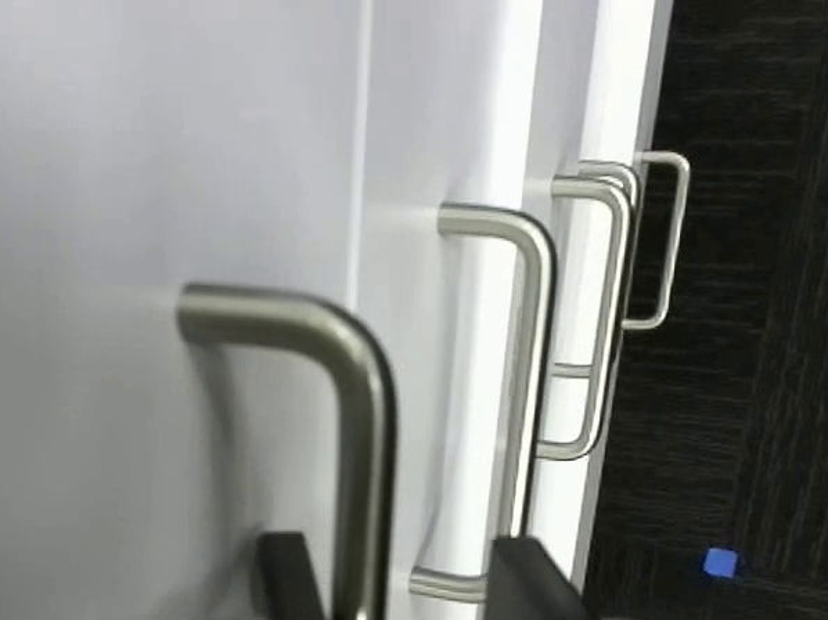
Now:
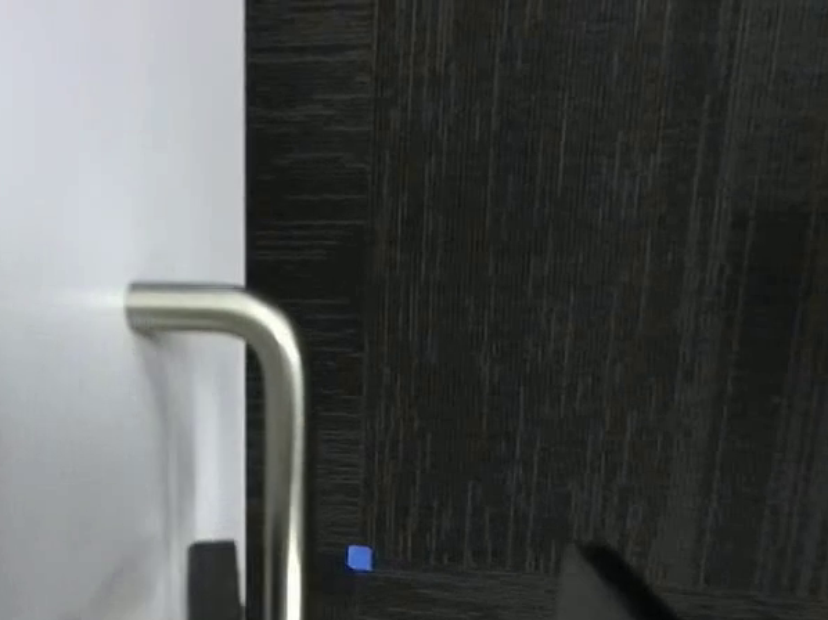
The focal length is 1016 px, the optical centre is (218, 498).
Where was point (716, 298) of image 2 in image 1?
out of view
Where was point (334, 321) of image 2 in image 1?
[732, 291]
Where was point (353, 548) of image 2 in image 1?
[714, 551]
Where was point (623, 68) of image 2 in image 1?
out of view
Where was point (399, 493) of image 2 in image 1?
[783, 493]
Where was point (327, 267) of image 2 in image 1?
[732, 226]
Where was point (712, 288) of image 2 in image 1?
out of view
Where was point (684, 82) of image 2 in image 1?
out of view
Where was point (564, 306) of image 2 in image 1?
out of view
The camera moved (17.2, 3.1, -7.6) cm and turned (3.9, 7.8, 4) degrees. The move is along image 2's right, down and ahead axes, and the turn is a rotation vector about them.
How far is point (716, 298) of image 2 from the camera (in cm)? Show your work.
Same point in image 1: out of view, so can't triangulate
Depth ≈ 82.8 cm
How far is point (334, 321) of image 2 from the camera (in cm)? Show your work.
Same point in image 1: (732, 291)
Lens distortion: small
With the camera's turn undone = (732, 291) rotated by (-3.9, -7.8, -4) degrees = (552, 343)
Disparity in x = 552 - 334 = 218 px
Pixels from centre = 552 - 218 = 334 px
Depth = (focal length * move right - pixels from centre * move ahead) / disparity = (1016 * 17.2 - 334 * (-7.6)) / 218 = (17475.2 - (-2538.4)) / 218 = 20013.6 / 218 = 91.8 cm
